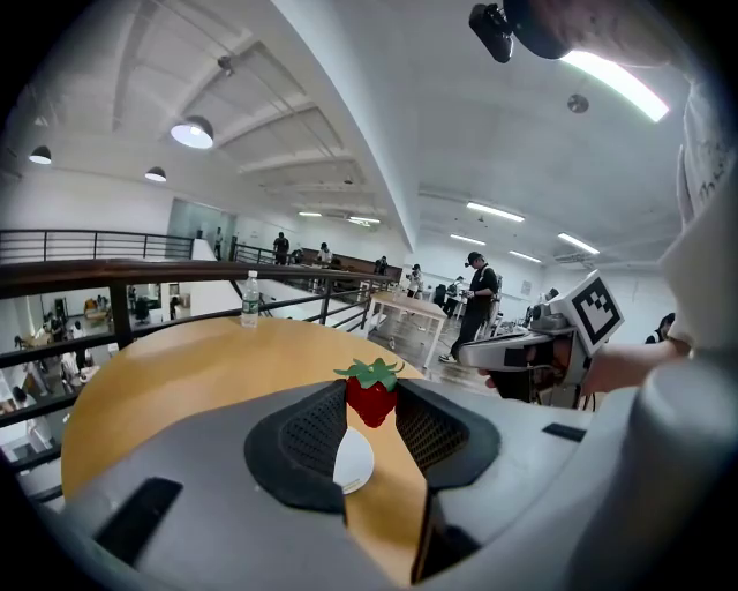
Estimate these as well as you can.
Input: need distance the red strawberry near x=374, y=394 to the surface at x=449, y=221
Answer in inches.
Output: 262.4 in
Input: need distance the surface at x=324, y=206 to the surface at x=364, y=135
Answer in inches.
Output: 202.5 in
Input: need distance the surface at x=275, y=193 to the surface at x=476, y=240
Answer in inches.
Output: 299.8 in
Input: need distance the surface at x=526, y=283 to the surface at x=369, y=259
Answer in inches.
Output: 239.4 in
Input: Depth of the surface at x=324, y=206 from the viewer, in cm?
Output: 568.5 cm
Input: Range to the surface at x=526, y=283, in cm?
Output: 533.4 cm
